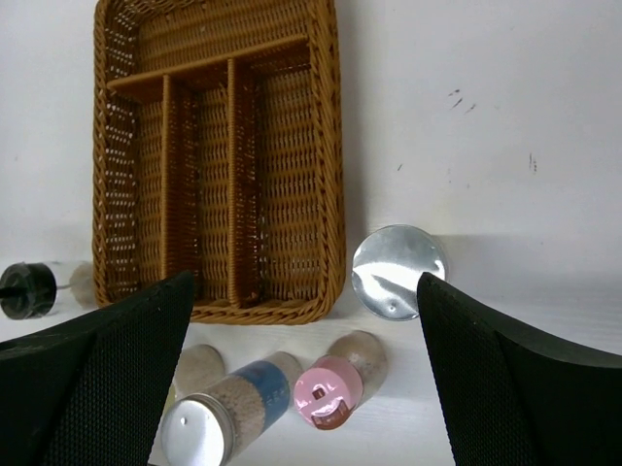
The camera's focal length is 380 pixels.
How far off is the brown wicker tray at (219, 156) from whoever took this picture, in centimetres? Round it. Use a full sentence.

The distance between the lens and the brown wicker tray at (219, 156) is 44cm.

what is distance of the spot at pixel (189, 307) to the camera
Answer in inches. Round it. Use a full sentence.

In this image, the depth of the spot at pixel (189, 307) is roughly 6in.

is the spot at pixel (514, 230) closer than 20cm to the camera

No.

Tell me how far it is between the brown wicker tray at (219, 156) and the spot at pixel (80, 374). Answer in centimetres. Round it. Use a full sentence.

As the crow flies, the brown wicker tray at (219, 156) to the spot at pixel (80, 374) is 39cm.

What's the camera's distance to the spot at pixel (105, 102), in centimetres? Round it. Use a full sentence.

The spot at pixel (105, 102) sits 45cm from the camera.

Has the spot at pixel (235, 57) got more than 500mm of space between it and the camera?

No.

